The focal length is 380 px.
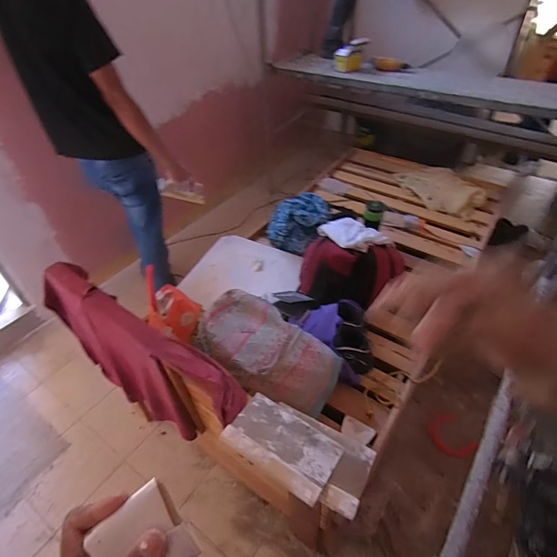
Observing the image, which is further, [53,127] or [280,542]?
[53,127]

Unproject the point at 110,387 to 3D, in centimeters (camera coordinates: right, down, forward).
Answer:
(-79.6, 51.8, 178.7)

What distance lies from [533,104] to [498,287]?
2.34m

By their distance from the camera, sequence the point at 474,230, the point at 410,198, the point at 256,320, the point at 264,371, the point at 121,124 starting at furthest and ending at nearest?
the point at 410,198, the point at 474,230, the point at 121,124, the point at 256,320, the point at 264,371

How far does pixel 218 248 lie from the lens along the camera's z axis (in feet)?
5.80

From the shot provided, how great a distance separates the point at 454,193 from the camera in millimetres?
2261

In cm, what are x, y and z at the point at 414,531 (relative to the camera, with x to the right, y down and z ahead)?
(49.7, 92.6, 137.7)

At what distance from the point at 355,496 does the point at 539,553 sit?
37.9 centimetres

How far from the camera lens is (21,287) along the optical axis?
82.60 inches

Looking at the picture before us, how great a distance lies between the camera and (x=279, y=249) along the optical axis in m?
1.81

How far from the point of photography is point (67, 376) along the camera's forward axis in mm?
1851

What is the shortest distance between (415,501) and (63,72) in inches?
83.05

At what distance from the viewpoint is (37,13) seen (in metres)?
1.33

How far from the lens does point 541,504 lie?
0.30 metres

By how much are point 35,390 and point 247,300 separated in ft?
4.45

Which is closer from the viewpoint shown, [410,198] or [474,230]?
[474,230]

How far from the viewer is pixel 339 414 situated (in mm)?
1204

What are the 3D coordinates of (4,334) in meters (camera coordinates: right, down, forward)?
(-1.494, 0.308, 2.053)

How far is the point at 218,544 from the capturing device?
1.33 meters

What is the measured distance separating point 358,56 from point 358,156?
0.60m

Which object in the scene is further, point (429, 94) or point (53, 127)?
point (429, 94)

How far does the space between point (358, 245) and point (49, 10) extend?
1377 mm

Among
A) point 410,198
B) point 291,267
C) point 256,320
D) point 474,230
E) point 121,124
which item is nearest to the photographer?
point 256,320
